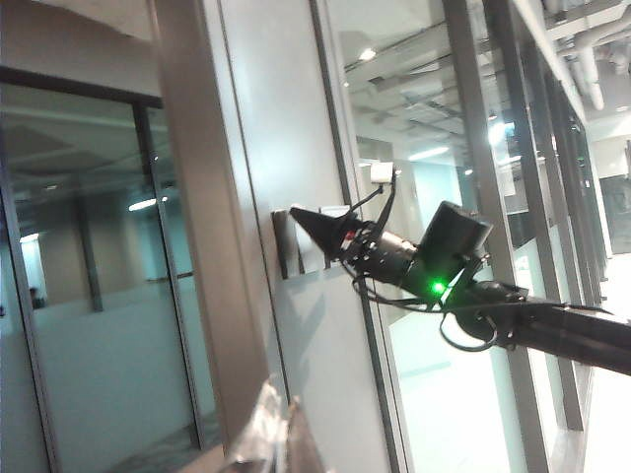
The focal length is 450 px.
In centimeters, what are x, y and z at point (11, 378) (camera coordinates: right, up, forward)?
(-166.9, -75.5, 239.1)

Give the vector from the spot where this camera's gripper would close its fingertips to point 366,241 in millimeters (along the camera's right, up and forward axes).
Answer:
(56, 33, 395)

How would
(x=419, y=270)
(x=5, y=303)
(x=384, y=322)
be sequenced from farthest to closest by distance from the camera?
1. (x=5, y=303)
2. (x=384, y=322)
3. (x=419, y=270)

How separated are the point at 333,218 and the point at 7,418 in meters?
2.680

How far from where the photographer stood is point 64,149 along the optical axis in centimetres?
281.3

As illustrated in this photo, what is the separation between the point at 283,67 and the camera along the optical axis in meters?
0.621

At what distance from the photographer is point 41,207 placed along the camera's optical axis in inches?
104.71

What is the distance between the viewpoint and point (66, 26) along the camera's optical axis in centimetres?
265.9

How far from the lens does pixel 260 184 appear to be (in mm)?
535

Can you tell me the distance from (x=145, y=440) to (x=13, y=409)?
881 mm

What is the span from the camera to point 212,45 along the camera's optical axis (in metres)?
0.500

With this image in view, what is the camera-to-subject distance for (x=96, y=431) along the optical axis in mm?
2730

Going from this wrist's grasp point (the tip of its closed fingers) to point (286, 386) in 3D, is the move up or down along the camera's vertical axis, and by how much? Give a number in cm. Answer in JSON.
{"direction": "down", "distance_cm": 13.4}

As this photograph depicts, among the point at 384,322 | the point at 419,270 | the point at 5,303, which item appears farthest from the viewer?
the point at 5,303

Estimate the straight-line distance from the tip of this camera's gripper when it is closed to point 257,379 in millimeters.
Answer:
426

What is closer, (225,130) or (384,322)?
(225,130)

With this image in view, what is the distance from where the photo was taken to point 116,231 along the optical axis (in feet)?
9.943

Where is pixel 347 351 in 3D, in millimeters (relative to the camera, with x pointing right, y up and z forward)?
(34, -165, 648)

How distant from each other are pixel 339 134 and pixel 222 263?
12.42 inches

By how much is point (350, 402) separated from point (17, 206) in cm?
264.2

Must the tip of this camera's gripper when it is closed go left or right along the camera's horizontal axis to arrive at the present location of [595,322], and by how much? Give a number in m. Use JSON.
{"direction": "right", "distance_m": 0.269}

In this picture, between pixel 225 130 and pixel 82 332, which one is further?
pixel 82 332

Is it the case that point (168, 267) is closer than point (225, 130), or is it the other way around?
point (225, 130)

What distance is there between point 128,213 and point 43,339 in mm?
970

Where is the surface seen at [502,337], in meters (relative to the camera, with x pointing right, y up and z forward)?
(0.186, -0.104, 0.468)

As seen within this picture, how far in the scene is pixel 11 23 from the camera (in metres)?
2.408

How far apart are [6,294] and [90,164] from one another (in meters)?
0.958
